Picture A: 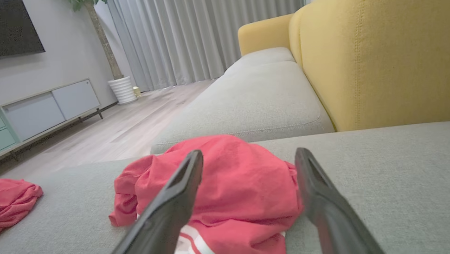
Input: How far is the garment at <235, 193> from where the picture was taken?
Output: Somewhere near 0.7 feet.
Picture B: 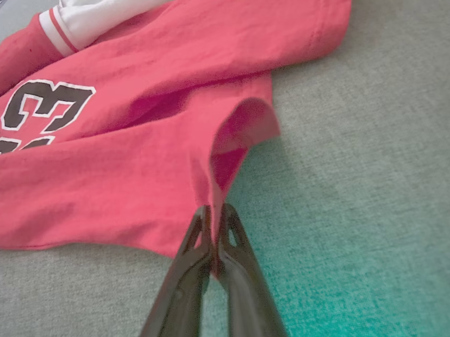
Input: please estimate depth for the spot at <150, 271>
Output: It's about 0.4 feet away.
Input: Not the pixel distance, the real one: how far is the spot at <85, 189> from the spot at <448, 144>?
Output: Approximately 0.5 feet.
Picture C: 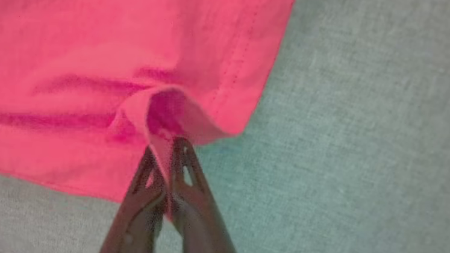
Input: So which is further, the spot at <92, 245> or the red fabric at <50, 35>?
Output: It's the spot at <92, 245>.
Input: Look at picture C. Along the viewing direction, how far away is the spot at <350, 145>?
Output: The spot at <350, 145> sits about 0.4 feet away.
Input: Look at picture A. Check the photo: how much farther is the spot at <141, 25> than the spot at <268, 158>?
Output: It's 11.8 feet deeper.
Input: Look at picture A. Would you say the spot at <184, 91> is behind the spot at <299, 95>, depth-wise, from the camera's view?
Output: yes
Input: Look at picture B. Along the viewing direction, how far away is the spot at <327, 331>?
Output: It's roughly 0.3 feet from the lens.
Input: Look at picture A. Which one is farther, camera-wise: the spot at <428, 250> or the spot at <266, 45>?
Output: The spot at <266, 45>.
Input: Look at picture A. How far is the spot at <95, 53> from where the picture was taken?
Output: 11.2 feet, roughly.
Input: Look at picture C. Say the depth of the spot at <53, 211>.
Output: The camera is 0.5 feet from the spot at <53, 211>.
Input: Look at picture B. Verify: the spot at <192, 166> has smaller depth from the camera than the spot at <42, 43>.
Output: yes
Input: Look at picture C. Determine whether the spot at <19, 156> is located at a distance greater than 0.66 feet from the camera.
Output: no
